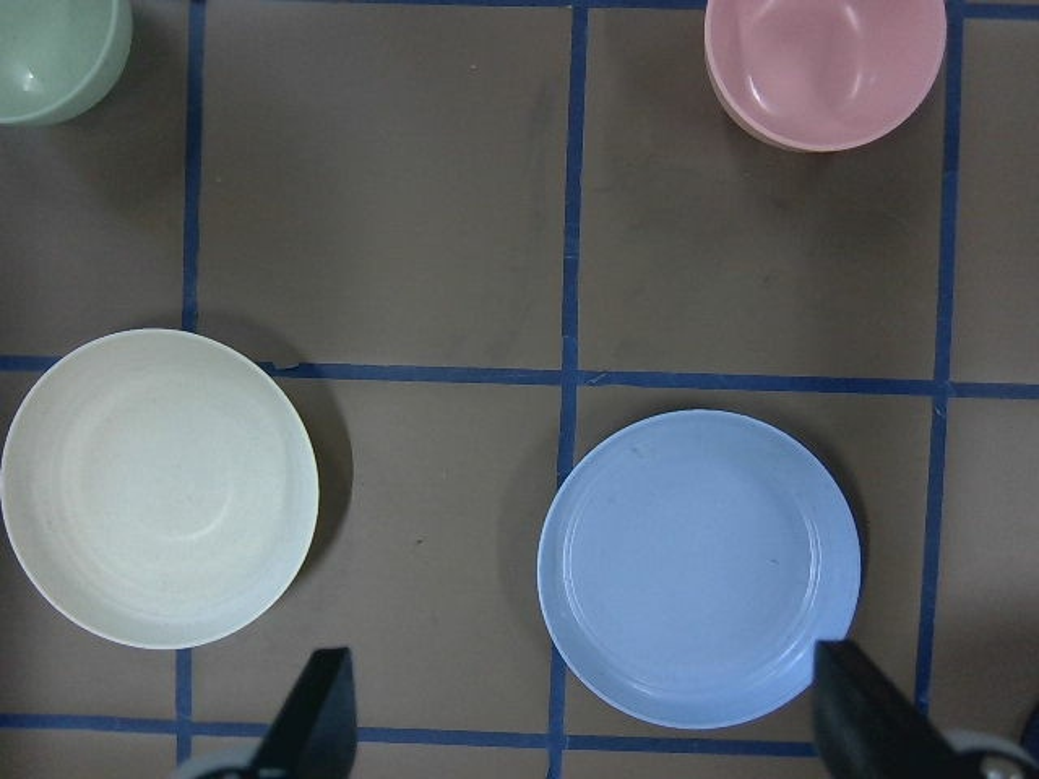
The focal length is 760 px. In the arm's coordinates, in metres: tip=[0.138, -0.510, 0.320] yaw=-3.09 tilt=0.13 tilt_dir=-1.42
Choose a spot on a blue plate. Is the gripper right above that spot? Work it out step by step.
Blue plate: at (700, 570)
Spot straight below the gripper: (550, 484)
Gap right in the image ≈ 0.096 m
Gap up in the image ≈ -0.058 m
Image right, in the arm's axes = (cos(yaw), sin(yaw)) = (cos(-3.09), sin(-3.09)) = (-0.999, -0.052)
Image up, in the arm's axes = (-sin(yaw), cos(yaw)) = (0.052, -0.999)
Move = gap right × image right + gap up × image up = 0.096 × (-0.999, -0.052) + (-0.058) × (0.052, -0.999) = (-0.099, 0.053) m
Goal = tip + move = (0.138, -0.510) + (-0.099, 0.053) = (0.039, -0.457) m
Length of the move = √((-0.099)² + 0.053²) = 0.112 m
Lined up (within 0.02 m)? 0.112 ≥ 0.02, so no
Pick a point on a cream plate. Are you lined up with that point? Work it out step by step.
Cream plate: at (158, 486)
Spot straight below the gripper: (550, 484)
Gap right in the image ≈ -0.255 m
Gap up in the image ≈ 0.005 m
Image right, in the arm's axes = (cos(yaw), sin(yaw)) = (cos(-3.09), sin(-3.09)) = (-0.999, -0.052)
Image up, in the arm's axes = (-sin(yaw), cos(yaw)) = (0.052, -0.999)
Move = gap right × image right + gap up × image up = -0.255 × (-0.999, -0.052) + 0.005 × (0.052, -0.999) = (0.255, 0.008) m
Goal = tip + move = (0.138, -0.510) + (0.255, 0.008) = (0.393, -0.502) m
Length of the move = √(0.255² + 0.008²) = 0.255 m
Lined up (within 0.02 m)? 0.255 ≥ 0.02, so no
